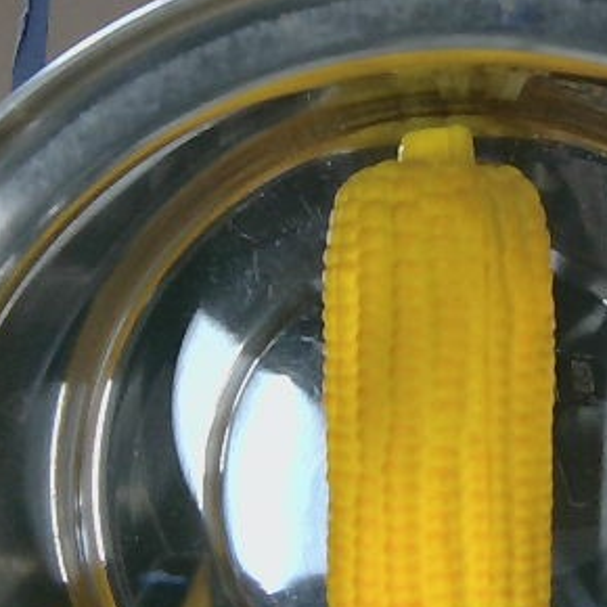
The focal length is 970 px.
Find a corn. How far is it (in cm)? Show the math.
Location: (438, 277)
Edges: (327, 431), (549, 431)
Apparent size = 549 − 327 = 222 px
True size ≈ 4.6 cm
Depth = focal length × true size / apparent size = 970 × 4.6 / 222 = 20.1 cm
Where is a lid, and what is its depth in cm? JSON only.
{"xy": [68, 396], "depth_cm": 22.1}
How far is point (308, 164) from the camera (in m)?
0.227
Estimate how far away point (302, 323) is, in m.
0.252
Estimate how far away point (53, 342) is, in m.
0.203
